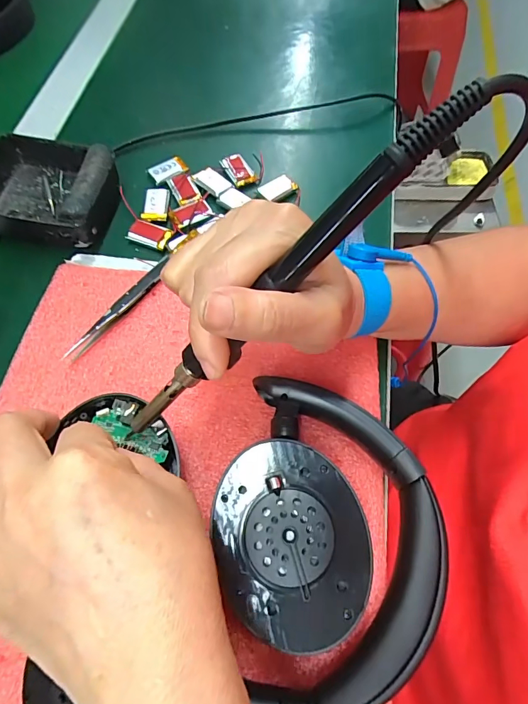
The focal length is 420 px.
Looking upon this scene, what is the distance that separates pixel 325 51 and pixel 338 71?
0.105 ft

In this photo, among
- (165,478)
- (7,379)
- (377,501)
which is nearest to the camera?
(165,478)

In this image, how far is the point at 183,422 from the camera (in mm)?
250

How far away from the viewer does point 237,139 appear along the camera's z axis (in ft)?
1.29

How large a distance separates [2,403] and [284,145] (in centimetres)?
30.2

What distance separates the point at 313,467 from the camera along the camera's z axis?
0.21m

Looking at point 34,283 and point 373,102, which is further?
point 373,102

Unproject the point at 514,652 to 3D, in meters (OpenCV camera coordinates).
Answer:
(0.101, 0.122, 0.170)

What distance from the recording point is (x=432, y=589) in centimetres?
18.9

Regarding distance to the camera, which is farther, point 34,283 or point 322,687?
point 34,283

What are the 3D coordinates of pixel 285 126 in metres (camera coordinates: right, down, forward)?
(0.021, -0.212, 0.396)

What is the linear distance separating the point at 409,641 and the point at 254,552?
7.5 cm

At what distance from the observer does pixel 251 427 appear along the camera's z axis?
24.9 cm

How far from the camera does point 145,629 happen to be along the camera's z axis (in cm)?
12.9

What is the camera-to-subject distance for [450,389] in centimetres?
54.8

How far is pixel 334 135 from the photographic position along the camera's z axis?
40.1cm

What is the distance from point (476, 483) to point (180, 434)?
6.97 inches

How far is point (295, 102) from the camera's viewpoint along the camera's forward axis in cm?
41.0

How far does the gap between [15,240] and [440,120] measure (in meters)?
0.30

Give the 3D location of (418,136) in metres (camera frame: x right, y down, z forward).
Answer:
(0.051, -0.072, 0.139)

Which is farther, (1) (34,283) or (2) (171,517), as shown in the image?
(1) (34,283)

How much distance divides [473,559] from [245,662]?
0.13 m

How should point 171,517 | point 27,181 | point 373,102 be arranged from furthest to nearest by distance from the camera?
point 373,102, point 27,181, point 171,517
